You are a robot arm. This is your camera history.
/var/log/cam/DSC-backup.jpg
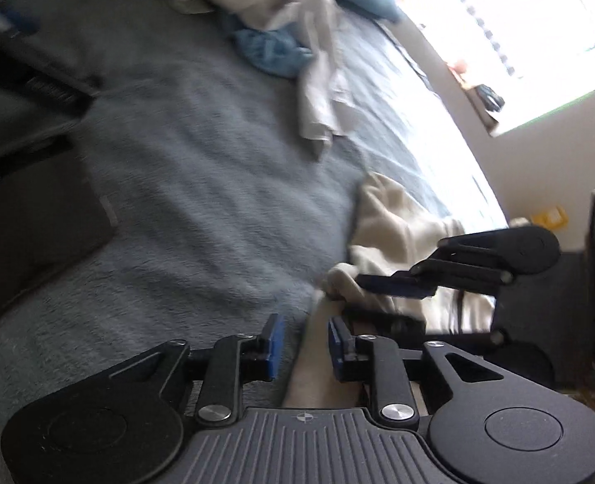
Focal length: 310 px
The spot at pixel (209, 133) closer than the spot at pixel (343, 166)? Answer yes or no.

yes

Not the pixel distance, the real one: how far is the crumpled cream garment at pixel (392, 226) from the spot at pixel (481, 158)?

204.8cm

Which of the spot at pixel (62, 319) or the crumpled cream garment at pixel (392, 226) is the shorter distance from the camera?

the spot at pixel (62, 319)

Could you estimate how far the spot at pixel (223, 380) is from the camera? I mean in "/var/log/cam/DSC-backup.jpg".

7.5cm

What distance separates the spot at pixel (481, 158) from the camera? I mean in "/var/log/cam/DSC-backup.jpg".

189.1cm

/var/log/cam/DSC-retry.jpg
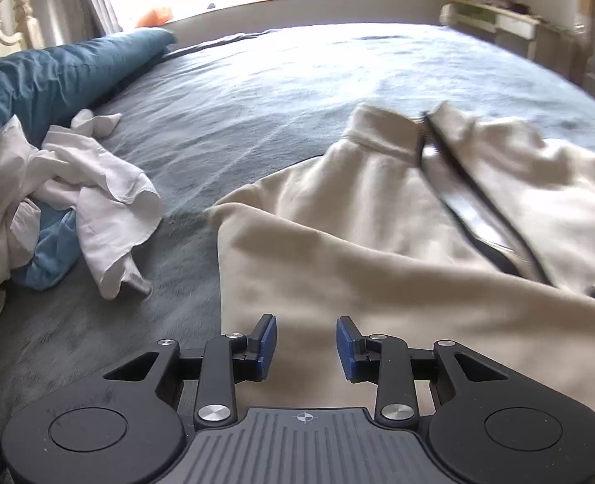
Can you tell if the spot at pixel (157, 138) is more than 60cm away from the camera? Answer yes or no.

no

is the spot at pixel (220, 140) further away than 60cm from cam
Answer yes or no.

no

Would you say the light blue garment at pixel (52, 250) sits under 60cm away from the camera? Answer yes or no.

yes

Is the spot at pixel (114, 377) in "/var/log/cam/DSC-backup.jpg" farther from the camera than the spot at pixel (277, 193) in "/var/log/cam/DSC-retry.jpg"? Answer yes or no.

no

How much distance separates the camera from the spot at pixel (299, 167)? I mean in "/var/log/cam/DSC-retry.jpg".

31.1cm

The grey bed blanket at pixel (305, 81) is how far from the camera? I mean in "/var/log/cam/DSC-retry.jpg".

53.2cm

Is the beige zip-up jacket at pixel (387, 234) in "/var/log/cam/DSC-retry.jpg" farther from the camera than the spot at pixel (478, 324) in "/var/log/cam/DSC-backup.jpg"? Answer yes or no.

no

